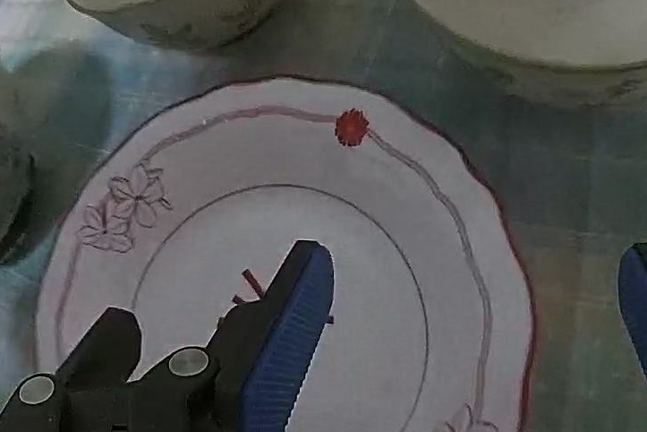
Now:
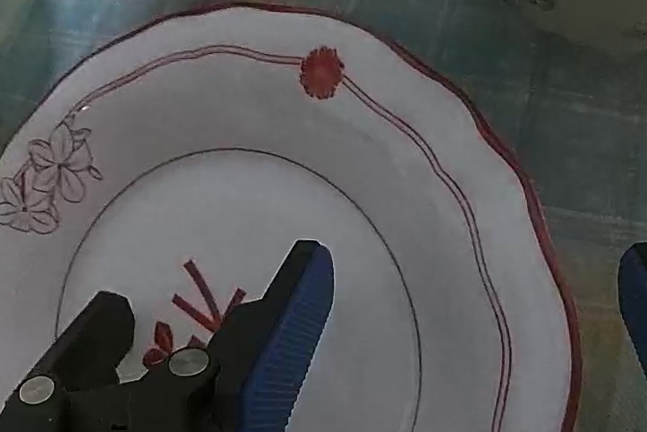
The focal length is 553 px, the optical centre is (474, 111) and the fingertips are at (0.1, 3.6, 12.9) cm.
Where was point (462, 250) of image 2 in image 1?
[456, 251]
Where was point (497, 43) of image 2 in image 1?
[475, 103]
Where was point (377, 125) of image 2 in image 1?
[393, 165]
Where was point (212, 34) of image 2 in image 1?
[263, 98]
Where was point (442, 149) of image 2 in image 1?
[442, 181]
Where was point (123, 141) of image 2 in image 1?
[190, 179]
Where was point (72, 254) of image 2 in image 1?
[144, 270]
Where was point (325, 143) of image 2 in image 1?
[353, 180]
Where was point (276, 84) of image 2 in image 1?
[315, 136]
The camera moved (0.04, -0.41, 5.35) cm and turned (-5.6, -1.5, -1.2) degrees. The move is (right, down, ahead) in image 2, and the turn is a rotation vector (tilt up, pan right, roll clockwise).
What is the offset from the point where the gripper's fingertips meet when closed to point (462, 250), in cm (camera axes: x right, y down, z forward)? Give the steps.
In image 1: (456, 251)
Lens distortion: small
With the camera's turn undone = (456, 251) rotated by (5.6, 1.5, 1.2) degrees = (468, 194)
Shift in y = 194 − 250 = -56 px
Pixels from centre = 194 − 111 = 83 px
Depth = (focal length × move down − pixels from centre × move ahead) / shift = (553 × (-0.41) − 83 × 5.35) / (-56) = (-226.73 − 444.05) / (-56) = -670.78 / (-56) = 12.0 cm
Right of the camera = (x − centre x) × depth / focal length = (462 − 474) × 12.0 / 553 = -0.3 cm
Down from the camera = (y − centre y) × depth / focal length = (250 − 111) × 12.0 / 553 = 3.0 cm
From the fingertips = (right, down, depth) − fingertips = (-0.3, 3.0, 12.0) − (0.1, 3.6, 12.9) = (-0.4, -0.6, -0.9) cm
Is that point where the fingertips would close? yes
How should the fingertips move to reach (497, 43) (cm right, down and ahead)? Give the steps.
In image 1: (475, 103)
Lens distortion: small
With the camera's turn undone = (475, 103) rotated by (5.6, 1.5, 1.2) degrees = (490, 49)
Shift in x = 490 − 497 = -7 px, too small to triangulate
Estimated depth ≈ 16.3 cm
Right of the camera = (x − centre x) × depth / focal length = (497 − 474) × 16.3 / 553 = 0.7 cm
Down from the camera = (y − centre y) × depth / focal length = (43 − 111) × 16.3 / 553 = -2.0 cm
From the fingertips = (right, down, depth) − fingertips = (0.7, -2.0, 16.3) − (0.1, 3.6, 12.9) = (0.6, -5.6, 3.4) cm
Is that point where the fingertips would close? no
